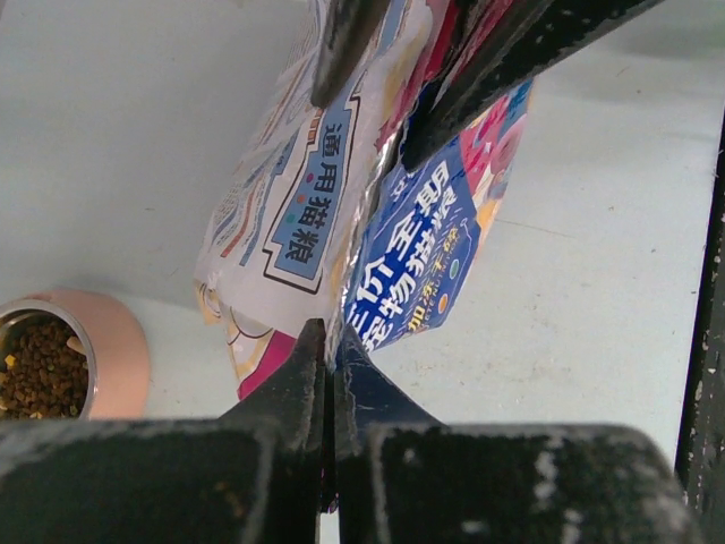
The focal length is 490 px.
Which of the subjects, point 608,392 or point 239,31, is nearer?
point 608,392

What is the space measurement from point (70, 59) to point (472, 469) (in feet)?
1.961

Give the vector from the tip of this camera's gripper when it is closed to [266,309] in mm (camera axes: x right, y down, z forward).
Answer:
(-25, -5, 23)

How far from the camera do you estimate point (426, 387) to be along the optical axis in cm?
39.1

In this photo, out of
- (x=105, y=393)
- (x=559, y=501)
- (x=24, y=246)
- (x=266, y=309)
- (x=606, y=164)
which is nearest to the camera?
(x=559, y=501)

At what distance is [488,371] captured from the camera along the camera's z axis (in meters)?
0.388

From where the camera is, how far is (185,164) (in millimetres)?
449

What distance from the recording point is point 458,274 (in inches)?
11.03

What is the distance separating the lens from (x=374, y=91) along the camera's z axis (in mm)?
158

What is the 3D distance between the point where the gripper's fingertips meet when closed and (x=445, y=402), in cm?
26.4

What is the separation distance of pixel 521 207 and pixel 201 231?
11.01 inches

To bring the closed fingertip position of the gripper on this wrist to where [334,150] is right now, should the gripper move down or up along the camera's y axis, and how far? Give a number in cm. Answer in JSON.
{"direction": "up", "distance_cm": 6.1}

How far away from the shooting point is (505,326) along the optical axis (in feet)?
1.286

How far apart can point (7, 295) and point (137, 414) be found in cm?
18.4

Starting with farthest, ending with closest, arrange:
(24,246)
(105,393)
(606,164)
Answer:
(24,246) → (606,164) → (105,393)

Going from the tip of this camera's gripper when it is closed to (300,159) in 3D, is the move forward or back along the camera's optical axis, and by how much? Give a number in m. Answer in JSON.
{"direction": "forward", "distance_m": 0.038}

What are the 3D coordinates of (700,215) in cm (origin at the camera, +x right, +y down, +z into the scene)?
(26.3, -4.4, 38.8)

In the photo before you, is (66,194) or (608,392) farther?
(66,194)

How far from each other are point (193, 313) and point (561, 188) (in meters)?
0.330

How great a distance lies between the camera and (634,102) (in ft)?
1.340

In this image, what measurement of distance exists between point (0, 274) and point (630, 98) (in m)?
0.594

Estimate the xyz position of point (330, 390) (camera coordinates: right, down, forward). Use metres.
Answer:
(-0.007, 0.024, 0.097)

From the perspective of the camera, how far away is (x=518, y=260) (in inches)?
15.72

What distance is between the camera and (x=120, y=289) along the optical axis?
0.437m

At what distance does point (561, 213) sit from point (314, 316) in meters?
0.307

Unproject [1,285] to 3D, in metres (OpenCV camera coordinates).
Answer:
(-0.351, 0.013, 0.453)
